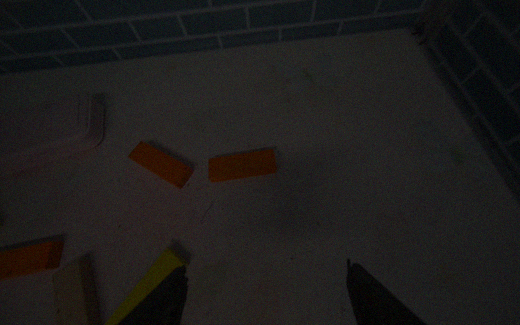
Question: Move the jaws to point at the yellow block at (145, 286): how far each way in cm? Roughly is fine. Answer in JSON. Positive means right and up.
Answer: {"right_cm": -13, "up_cm": -10}

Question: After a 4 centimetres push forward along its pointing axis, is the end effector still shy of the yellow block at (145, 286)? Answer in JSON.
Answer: {"answer": true}

